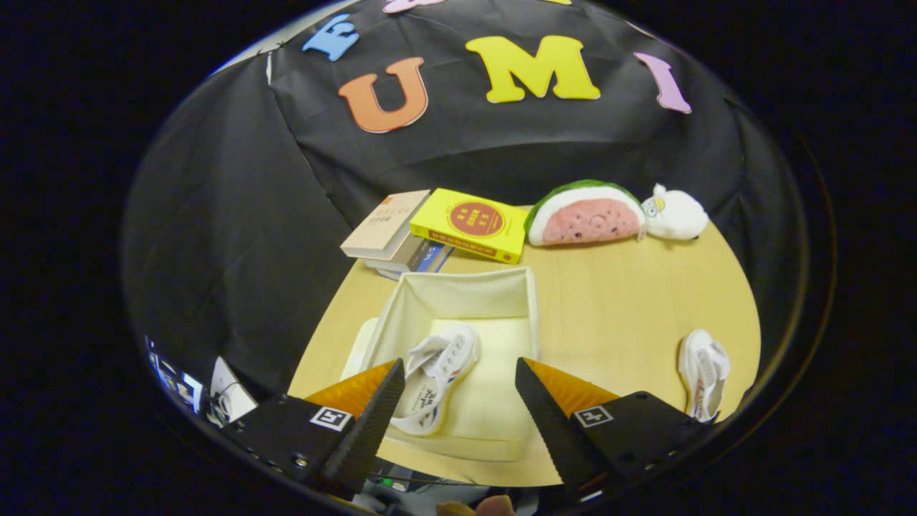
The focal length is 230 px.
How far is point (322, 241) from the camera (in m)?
0.883
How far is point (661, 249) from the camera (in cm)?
43.1
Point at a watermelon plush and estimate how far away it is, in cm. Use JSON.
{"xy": [590, 212], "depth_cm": 44.0}
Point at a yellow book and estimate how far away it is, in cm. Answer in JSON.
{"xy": [473, 223], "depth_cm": 53.9}
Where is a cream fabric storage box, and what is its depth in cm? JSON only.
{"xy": [485, 299], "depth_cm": 34.9}
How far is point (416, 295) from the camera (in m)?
0.369
